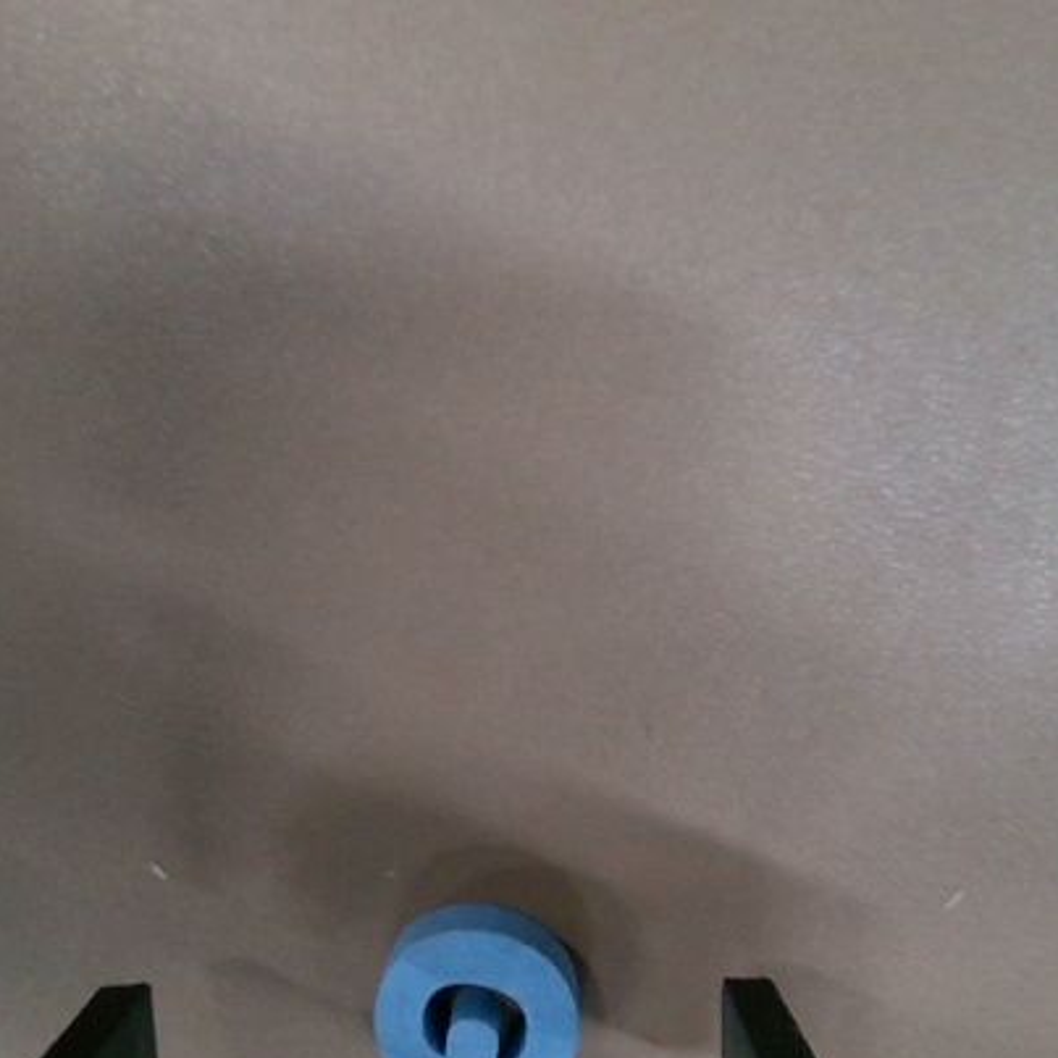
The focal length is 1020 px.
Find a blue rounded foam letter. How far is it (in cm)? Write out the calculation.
Location: (479, 998)
Edges: (376, 1009), (578, 1009)
Size in the image = 578 - 376 = 202 px
Real size ≈ 3.1 cm
Depth = focal length · real size / size in the image = 1020 · 3.1 / 202 = 15.7 cm
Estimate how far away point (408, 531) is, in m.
0.144
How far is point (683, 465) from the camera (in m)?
0.139
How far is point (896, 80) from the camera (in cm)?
12.7
